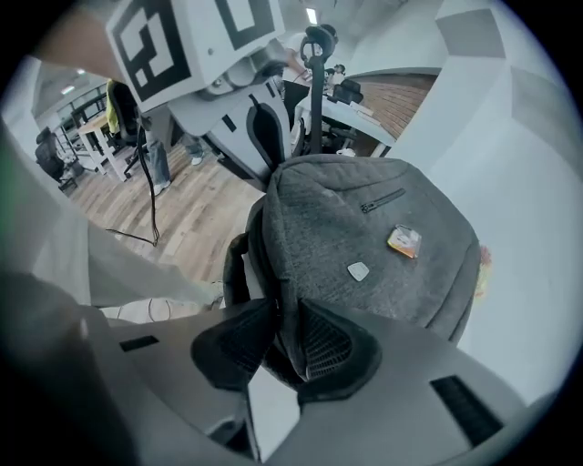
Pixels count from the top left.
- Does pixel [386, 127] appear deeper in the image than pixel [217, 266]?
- yes
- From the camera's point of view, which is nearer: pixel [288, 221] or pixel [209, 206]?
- Pixel [288, 221] is nearer the lens.
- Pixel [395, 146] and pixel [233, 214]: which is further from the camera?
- Pixel [233, 214], I'd say.
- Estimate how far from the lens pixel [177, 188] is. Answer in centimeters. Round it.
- Pixel [177, 188] sits about 104 centimetres away.
